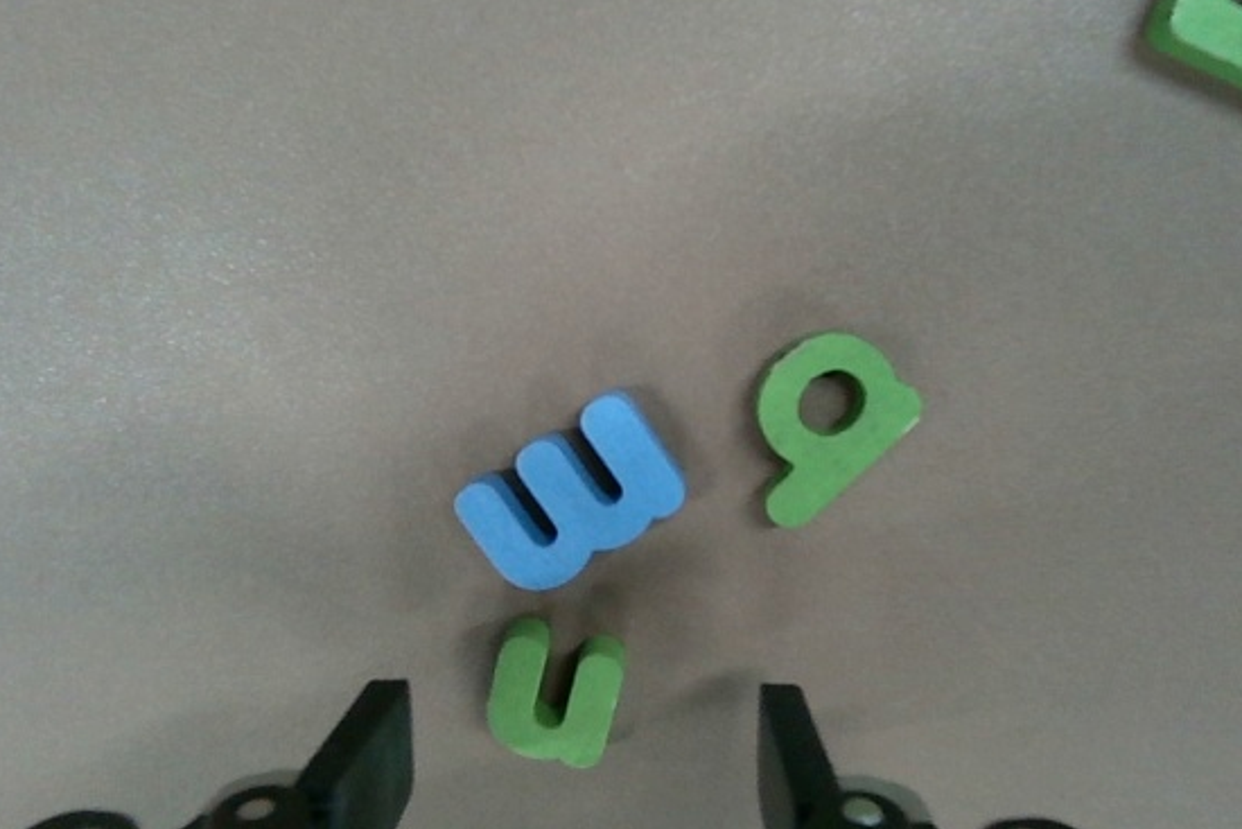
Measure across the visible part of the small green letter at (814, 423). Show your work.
True size ≈ 2.3 cm
Edge pixels: (768, 374), (860, 473)
Apparent size = √((860 − 768)² + (473 − 374)²) = 135 px
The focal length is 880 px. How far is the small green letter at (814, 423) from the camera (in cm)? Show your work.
Depth = focal length × true size ÷ apparent size = 880 × 2.3 ÷ 135 = 15.0 cm
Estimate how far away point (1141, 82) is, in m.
0.141
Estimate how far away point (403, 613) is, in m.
0.166
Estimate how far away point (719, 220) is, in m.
0.149
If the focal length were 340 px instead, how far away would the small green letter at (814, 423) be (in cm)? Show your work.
Depth = focal length × true size ÷ apparent size = 340 × 2.3 ÷ 135 = 5.8 cm
